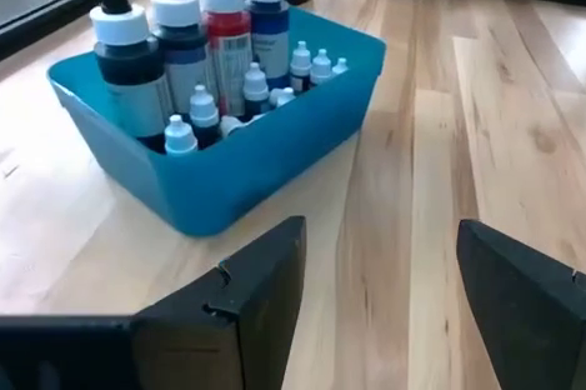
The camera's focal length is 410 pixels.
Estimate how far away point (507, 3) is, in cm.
61.3
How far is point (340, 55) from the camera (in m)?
0.32
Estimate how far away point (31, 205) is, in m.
0.23
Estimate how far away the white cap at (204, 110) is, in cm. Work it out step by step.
Real span ≈ 2.6 cm
Opposite edges: (204, 86), (204, 126)
Apparent span = 126 - 86 = 40 px
Distance from the camera = focal length * real span / apparent span = 410 * 2.6 / 40 = 26.6 cm
